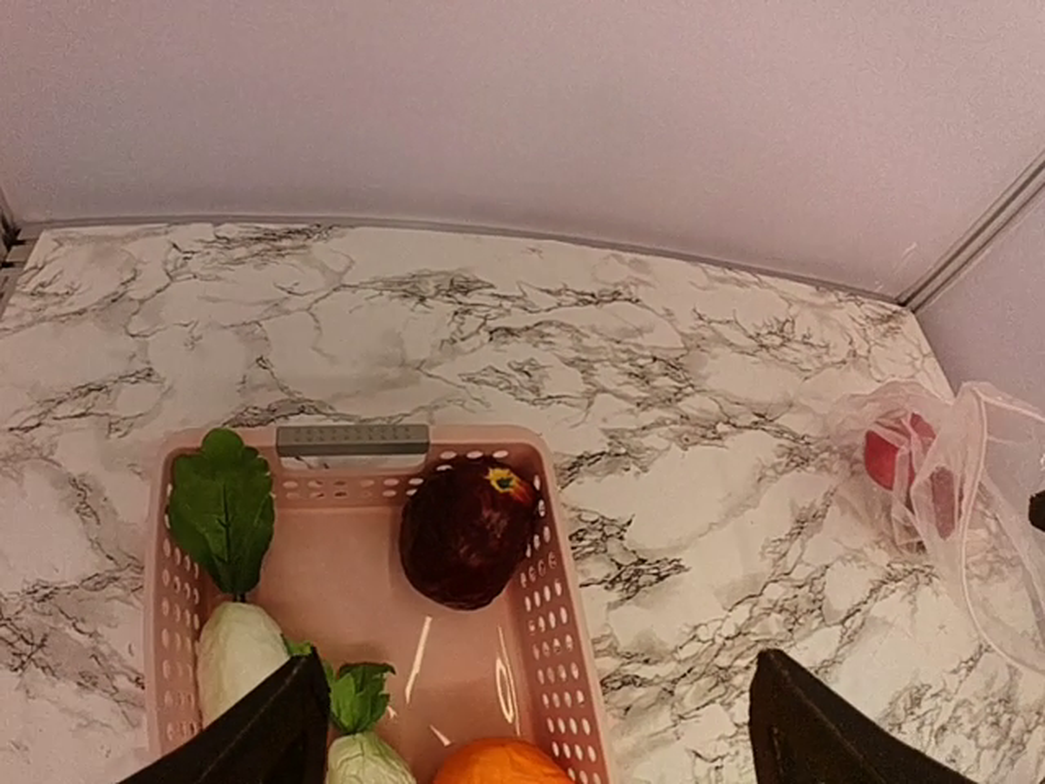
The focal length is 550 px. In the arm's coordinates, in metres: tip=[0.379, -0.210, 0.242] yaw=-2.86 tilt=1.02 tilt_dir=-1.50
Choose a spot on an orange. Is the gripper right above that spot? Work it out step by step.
Orange: at (495, 760)
Going straight down, the gripper lands at: (414, 701)
Gap right in the image ~ 0.035 m
Gap up in the image ~ -0.030 m
Image right, in the arm's axes = (cos(yaw), sin(yaw)) = (cos(-2.86), sin(-2.86)) = (-0.961, -0.278)
Image up, in the arm's axes = (-sin(yaw), cos(yaw)) = (0.278, -0.961)
Move = gap right * image right + gap up * image up = 0.035 * (-0.961, -0.278) + (-0.030) * (0.278, -0.961) = (-0.042, 0.019) m
Target = tip + move = (0.379, -0.210) + (-0.042, 0.019) = (0.337, -0.191) m
Distance to move = sqrt((-0.042)**2 + 0.019**2) = 0.046 m
Lined up (within 0.02 m)? 0.046 >= 0.02, so no
